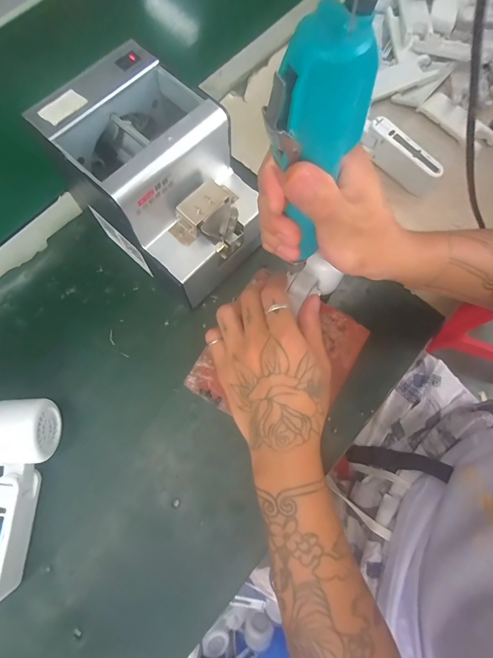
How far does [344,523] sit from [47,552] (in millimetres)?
365

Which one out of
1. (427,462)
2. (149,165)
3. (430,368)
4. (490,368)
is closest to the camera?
(149,165)

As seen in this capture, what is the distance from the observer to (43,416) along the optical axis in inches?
12.91

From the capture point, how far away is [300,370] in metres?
0.272

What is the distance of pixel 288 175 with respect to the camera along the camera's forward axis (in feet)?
0.608

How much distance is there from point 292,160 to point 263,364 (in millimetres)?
150

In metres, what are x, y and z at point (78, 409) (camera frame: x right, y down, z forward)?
(-0.173, 0.082, 0.359)

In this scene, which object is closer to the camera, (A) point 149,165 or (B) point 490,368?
(A) point 149,165

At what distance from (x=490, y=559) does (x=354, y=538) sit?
18.7 centimetres

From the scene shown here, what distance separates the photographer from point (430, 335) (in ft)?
1.300

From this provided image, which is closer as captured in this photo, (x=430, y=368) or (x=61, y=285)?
(x=61, y=285)

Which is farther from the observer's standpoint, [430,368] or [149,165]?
[430,368]

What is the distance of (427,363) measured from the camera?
0.534m

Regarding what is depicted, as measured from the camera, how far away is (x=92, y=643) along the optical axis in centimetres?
30.7

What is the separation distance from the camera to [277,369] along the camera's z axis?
0.898 feet

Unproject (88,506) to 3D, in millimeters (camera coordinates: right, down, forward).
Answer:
(-149, 168, 331)

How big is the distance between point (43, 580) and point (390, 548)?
1.239 ft

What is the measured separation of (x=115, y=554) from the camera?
324 mm

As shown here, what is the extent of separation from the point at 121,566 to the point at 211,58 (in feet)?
3.948

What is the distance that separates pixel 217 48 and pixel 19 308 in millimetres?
984

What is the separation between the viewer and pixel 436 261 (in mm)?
276

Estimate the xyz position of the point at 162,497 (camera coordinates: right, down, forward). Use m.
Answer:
(-0.082, 0.164, 0.340)

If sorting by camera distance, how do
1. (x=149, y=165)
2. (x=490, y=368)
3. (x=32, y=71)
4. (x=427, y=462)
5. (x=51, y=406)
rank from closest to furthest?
1. (x=149, y=165)
2. (x=51, y=406)
3. (x=427, y=462)
4. (x=32, y=71)
5. (x=490, y=368)
